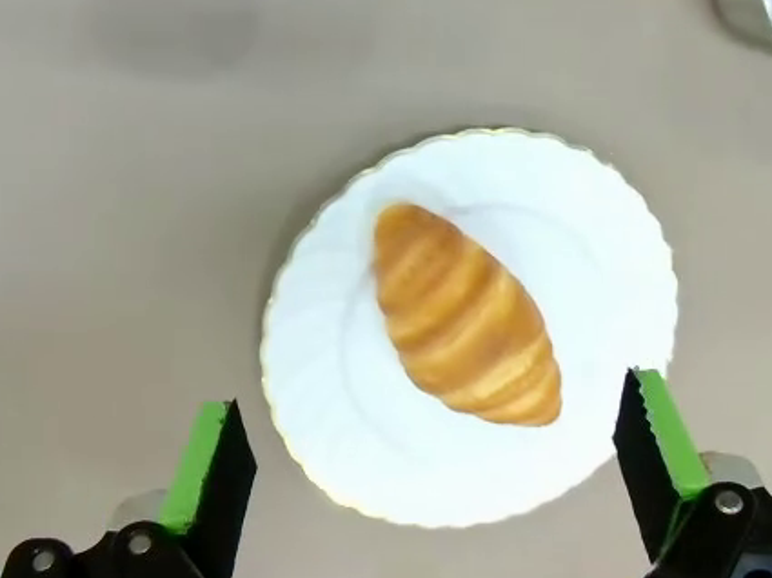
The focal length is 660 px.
Question: What's the golden-brown bread's width in cm? Number only.
Answer: 6.6

Question: Please compute the straight-line distance between the plate @ (380, 444) and the golden-brown bread @ (464, 326). Measure in cm. Number only.
Answer: 9.4

Question: Which is farther away in this picture, the plate @ (380, 444) or the golden-brown bread?
Answer: plate

